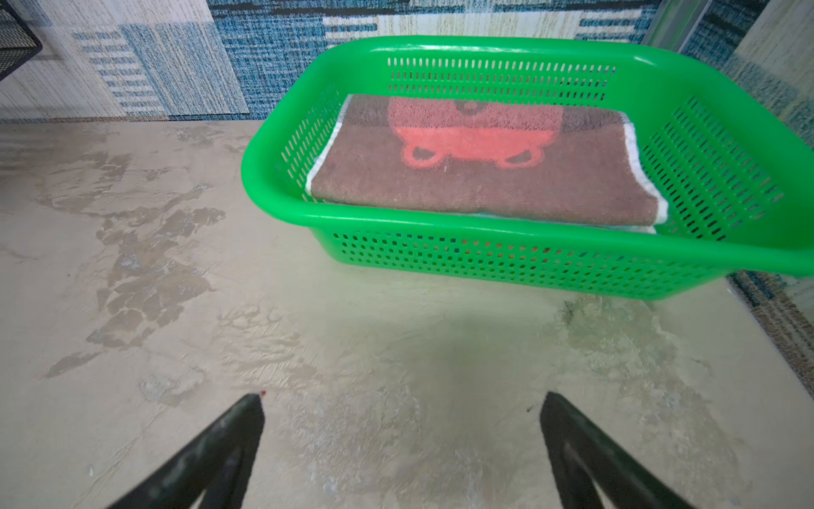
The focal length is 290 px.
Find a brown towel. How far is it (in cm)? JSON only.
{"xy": [527, 161], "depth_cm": 22.9}
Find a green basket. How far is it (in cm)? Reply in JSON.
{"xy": [727, 165], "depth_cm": 22.1}
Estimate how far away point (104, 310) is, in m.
0.242
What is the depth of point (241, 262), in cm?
26.8
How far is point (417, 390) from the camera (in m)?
0.199
